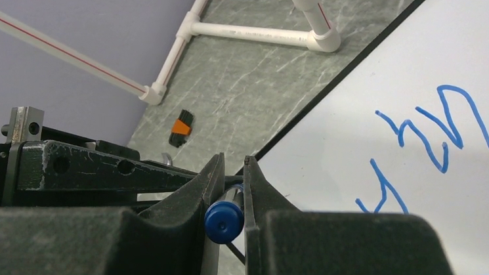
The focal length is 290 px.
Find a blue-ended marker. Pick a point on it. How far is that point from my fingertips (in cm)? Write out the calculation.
Where the fingertips would meet: pixel (233, 161), depth ≈ 14.9 cm
Blue-ended marker: pixel (224, 212), depth ≈ 8.0 cm
Forward = object depth − fingertip depth = 8.0 − 14.9 = -6.9 cm
Right of the fingertips ≈ 0.0 cm
Down from the fingertips ≈ 0.6 cm
Straight-line distance = √(forward² + right² + down²) = √((-6.9)² + 0.0² + 0.6²) = 6.9 cm
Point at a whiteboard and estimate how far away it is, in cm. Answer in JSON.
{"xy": [430, 90], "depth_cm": 21.5}
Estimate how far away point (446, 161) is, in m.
0.216
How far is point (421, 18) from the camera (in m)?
0.213
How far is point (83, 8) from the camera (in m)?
0.556
